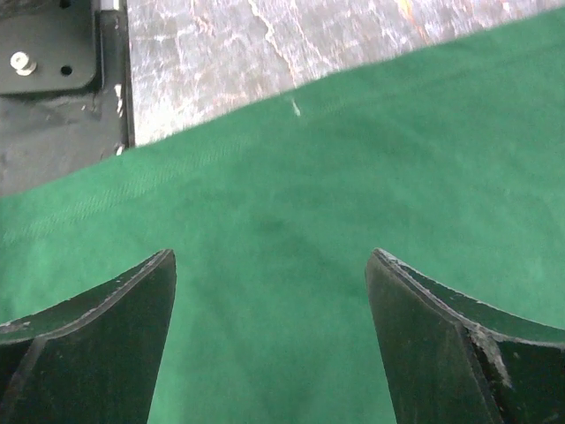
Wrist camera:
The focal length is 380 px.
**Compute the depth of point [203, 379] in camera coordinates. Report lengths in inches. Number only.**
7.1

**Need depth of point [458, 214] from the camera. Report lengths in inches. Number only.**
8.2

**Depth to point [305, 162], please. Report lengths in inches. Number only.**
8.1

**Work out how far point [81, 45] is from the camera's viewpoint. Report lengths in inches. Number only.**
7.9

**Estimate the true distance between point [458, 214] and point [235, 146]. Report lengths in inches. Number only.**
5.0

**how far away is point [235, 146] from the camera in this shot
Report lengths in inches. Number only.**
8.0

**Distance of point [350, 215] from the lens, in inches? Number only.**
8.0

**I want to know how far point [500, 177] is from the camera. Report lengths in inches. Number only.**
8.4

